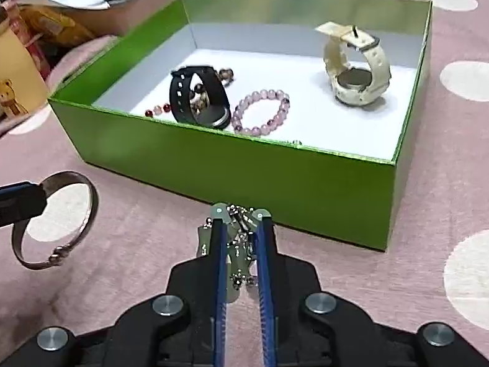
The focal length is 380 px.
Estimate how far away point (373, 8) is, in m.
0.318
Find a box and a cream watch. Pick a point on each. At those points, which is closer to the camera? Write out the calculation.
Box: at (327, 190), depth ≈ 19.6 cm
Cream watch: at (354, 86), depth ≈ 30.6 cm
Depths: 19.6 < 30.6
Answer: box
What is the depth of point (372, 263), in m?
0.205
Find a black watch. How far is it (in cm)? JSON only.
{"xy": [216, 114], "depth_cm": 33.3}
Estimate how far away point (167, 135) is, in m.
0.230
